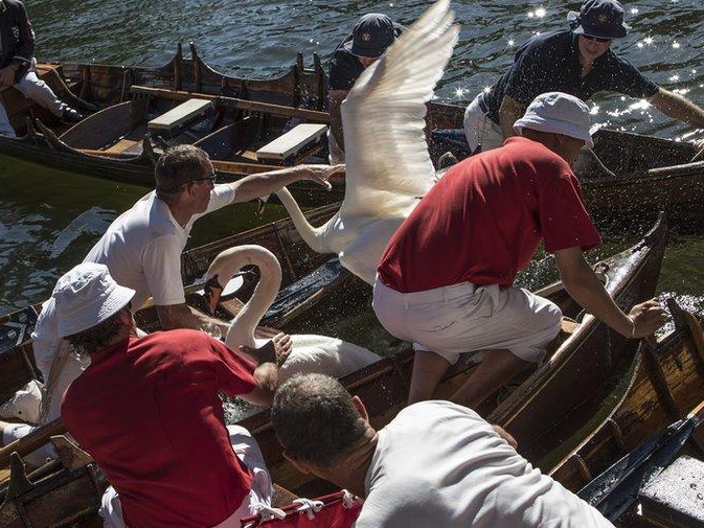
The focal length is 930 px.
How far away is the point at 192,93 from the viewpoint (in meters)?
12.6

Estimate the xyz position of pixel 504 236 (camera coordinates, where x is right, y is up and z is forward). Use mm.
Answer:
(825, 147, 5023)

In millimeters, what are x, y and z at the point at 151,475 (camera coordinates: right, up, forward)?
(-883, -930, 4151)

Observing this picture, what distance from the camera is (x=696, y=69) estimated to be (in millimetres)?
12562

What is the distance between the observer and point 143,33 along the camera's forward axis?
18.0m

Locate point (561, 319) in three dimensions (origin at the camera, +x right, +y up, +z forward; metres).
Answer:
(1.30, -0.35, 5.77)

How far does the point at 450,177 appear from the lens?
5.11 m

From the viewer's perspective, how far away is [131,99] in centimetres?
1297

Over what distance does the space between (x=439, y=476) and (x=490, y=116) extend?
19.9 feet

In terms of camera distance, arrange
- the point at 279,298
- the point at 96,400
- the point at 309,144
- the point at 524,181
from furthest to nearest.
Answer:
the point at 309,144, the point at 279,298, the point at 524,181, the point at 96,400

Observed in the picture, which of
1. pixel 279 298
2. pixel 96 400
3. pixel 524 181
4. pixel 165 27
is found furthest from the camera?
pixel 165 27

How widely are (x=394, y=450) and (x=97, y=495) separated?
7.96 ft

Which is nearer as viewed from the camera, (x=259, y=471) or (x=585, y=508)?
(x=585, y=508)

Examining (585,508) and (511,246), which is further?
(511,246)

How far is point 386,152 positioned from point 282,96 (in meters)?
5.53

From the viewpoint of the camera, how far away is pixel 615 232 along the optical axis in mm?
8785

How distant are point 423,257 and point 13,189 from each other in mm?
9810

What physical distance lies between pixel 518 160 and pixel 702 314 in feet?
14.1

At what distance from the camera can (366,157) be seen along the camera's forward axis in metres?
6.71

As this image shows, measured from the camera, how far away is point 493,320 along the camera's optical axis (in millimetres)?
5344

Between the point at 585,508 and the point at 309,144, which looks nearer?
the point at 585,508

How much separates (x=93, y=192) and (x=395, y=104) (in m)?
7.18

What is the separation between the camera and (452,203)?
4963 mm
